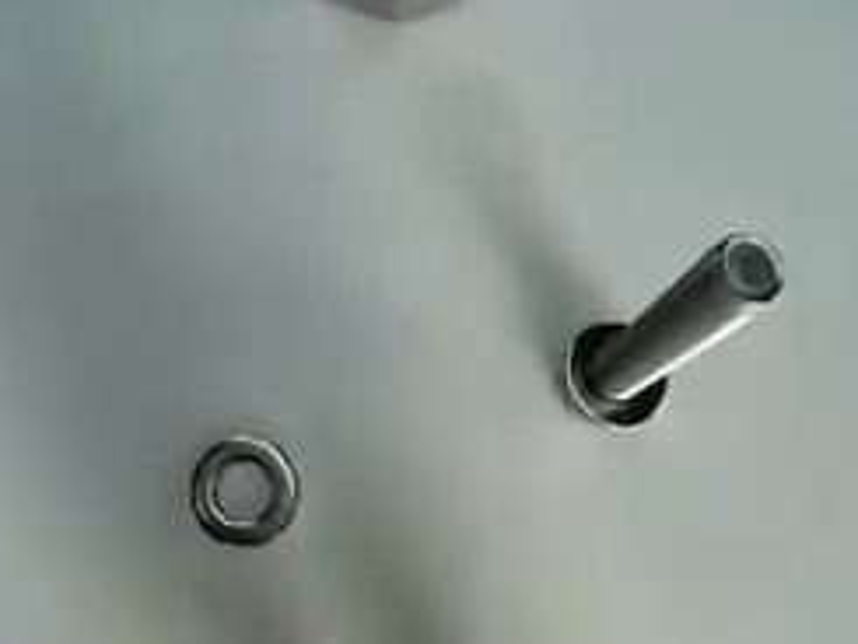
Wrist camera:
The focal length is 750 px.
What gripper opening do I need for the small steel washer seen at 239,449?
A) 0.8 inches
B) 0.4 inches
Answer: A) 0.8 inches
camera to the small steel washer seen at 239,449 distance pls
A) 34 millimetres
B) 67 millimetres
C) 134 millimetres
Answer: C) 134 millimetres
